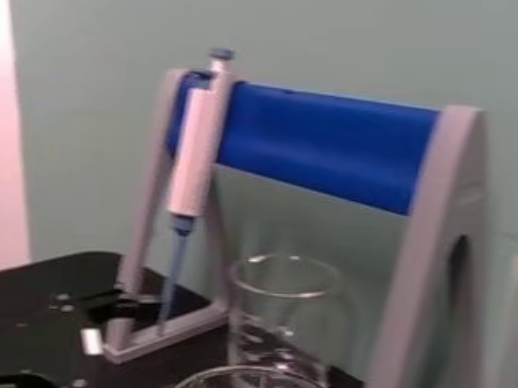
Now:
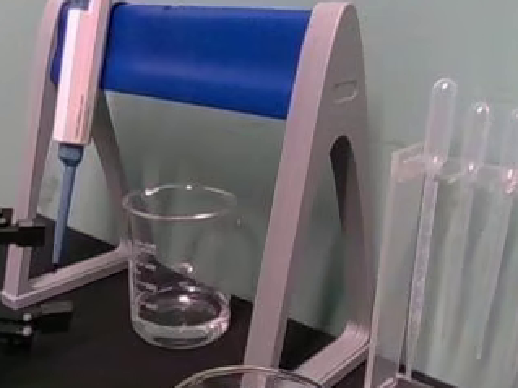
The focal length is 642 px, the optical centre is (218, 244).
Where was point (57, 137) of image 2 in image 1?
[172, 208]
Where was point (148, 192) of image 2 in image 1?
[253, 260]
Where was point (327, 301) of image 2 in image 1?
[426, 381]
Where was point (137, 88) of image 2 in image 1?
[254, 167]
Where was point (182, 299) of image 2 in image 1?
[280, 366]
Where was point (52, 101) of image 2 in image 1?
[167, 171]
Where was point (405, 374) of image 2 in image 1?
out of view
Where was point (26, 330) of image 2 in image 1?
out of view
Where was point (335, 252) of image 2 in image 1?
[438, 334]
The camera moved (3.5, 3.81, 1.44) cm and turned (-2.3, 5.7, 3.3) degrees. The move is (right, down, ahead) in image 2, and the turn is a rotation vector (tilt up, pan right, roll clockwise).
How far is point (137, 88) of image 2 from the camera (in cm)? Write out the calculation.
In image 1: (254, 167)
Lens distortion: small
Without the rotation = (254, 167) rotated by (2.3, -5.7, -3.3) degrees = (185, 141)
Disparity in y = 141 - 88 = 53 px
Pixels from centre = 141 - 244 = -103 px
Depth = (focal length · move down - pixels from centre · move ahead) / disparity = (642 · 3.81 - (-103) · 1.44) / 53 = (2446.02 - (-148.32)) / 53 = 2594.34 / 53 = 48.9 cm
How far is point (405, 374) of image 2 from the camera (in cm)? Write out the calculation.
In image 1: out of view, so can't triangulate
Depth by eye ≈ 48.1 cm
